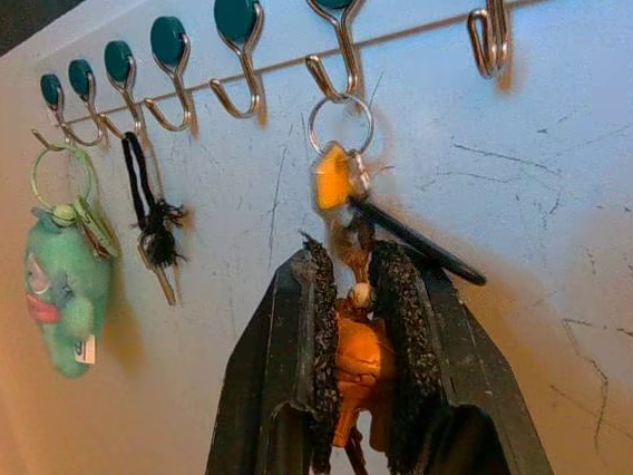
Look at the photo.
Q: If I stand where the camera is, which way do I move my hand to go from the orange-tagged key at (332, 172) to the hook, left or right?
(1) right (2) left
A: (1) right
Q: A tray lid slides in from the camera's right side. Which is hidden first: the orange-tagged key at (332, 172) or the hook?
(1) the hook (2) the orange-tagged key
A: (1) the hook
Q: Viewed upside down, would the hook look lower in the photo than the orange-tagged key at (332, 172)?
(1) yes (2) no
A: (1) yes
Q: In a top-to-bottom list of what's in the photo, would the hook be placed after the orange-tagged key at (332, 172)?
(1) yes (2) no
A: (2) no
